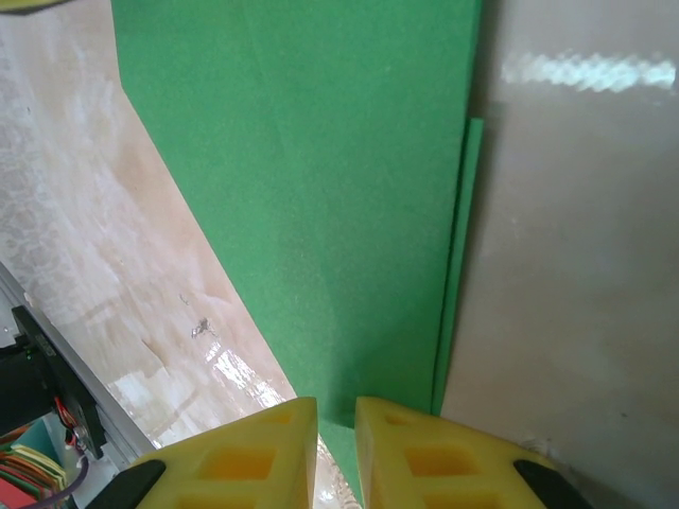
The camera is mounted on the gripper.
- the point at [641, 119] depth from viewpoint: 0.04 metres
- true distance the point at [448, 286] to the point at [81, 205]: 0.18 metres
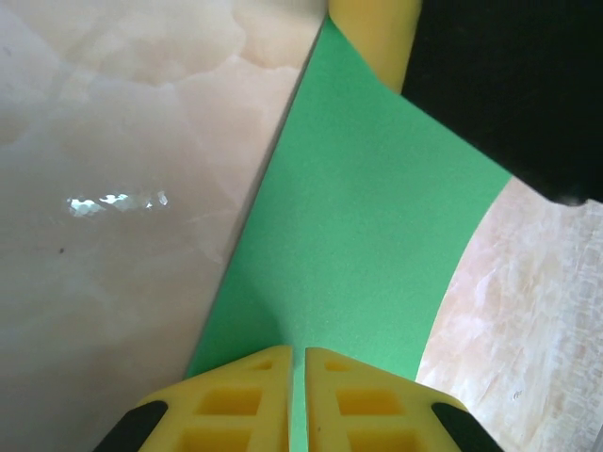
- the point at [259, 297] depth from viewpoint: 0.09 metres
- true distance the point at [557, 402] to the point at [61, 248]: 0.37 metres
